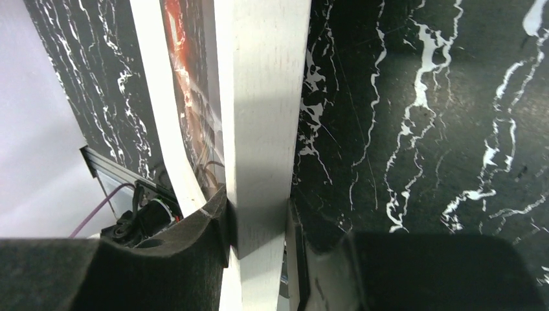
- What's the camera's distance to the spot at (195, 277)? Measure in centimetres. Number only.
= 8
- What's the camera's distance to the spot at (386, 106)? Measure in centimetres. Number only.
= 25
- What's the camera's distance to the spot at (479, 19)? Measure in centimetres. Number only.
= 19
